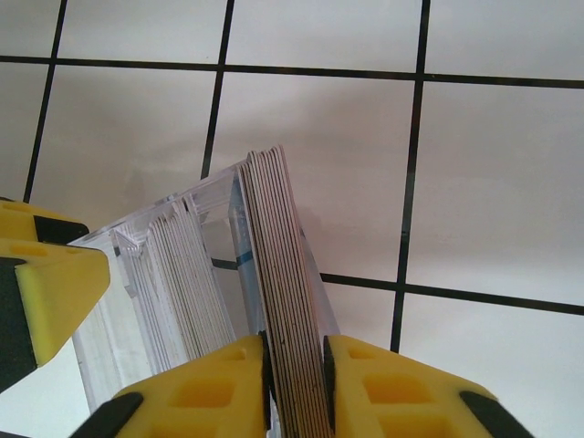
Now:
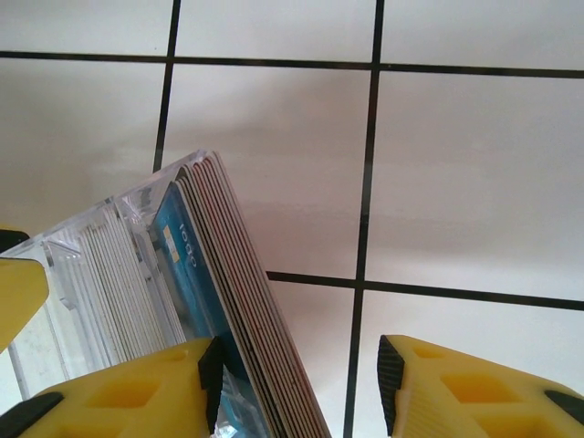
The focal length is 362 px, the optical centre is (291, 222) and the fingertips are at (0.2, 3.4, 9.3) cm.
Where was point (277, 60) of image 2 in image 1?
[325, 70]
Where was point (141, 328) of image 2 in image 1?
[206, 317]
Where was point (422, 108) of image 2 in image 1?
[463, 118]
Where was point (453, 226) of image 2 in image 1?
[490, 234]
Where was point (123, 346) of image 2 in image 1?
[190, 333]
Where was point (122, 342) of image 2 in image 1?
[189, 329]
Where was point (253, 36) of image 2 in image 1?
[301, 46]
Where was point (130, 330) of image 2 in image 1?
[195, 318]
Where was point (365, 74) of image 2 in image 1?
[409, 84]
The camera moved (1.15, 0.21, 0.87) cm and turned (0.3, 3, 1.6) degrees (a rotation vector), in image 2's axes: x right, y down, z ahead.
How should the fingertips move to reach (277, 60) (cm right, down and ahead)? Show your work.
Same point in image 1: (325, 70)
Lens distortion: small
With the camera's turn undone = (325, 70) rotated by (-0.3, -3, -1.6) degrees = (302, 72)
Parallax in x = 302 - 277 = 25 px
Pixels from centre = 302 - 291 = 11 px
Depth = (focal length * move right - pixels from centre * move ahead) / parallax = (362 * 1.15 - 11 * 0.87) / 25 = (416.3 - 9.57) / 25 = 406.73 / 25 = 16.3 cm
Right of the camera = (x - centre x) * depth / focal length = (277 - 291) * 16.3 / 362 = -0.6 cm
Down from the camera = (y - centre y) * depth / focal length = (60 - 222) * 16.3 / 362 = -7.3 cm
Offset = (right, down, depth) - fingertips = (-0.6, -7.3, 16.3) - (0.2, 3.4, 9.3) = (-0.8, -10.7, 7.0) cm
Between the fingers? no
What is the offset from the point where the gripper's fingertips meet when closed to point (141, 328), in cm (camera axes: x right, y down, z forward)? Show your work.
Same point in image 1: (206, 317)
Lens distortion: small
With the camera's turn undone = (206, 317) rotated by (-0.3, -3, -1.6) degrees = (188, 323)
Parallax in x = 188 - 141 = 47 px
Pixels from centre = 188 - 291 = -103 px
Depth = (focal length * move right - pixels from centre * move ahead) / parallax = (362 * 1.15 - (-103) * 0.87) / 47 = (416.3 - (-89.61)) / 47 = 505.91 / 47 = 10.8 cm
Right of the camera = (x - centre x) * depth / focal length = (141 - 291) * 10.8 / 362 = -4.5 cm
Down from the camera = (y - centre y) * depth / focal length = (328 - 222) * 10.8 / 362 = 3.2 cm
Offset = (right, down, depth) - fingertips = (-4.5, 3.2, 10.8) - (0.2, 3.4, 9.3) = (-4.7, -0.2, 1.5) cm
Between the fingers? maybe
